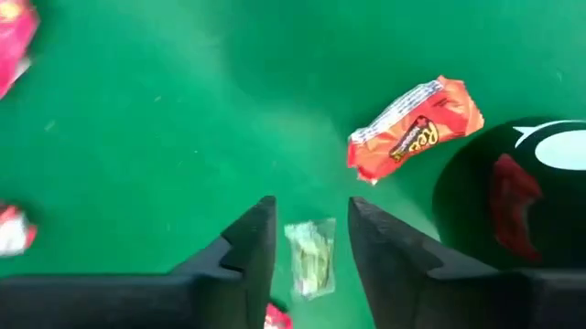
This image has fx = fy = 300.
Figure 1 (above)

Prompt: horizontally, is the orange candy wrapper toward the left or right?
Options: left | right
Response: right

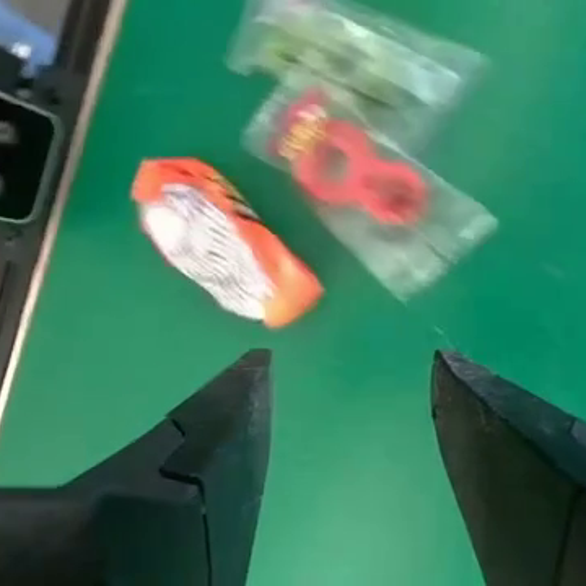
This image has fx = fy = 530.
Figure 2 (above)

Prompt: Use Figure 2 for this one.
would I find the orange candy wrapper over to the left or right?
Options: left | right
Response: left

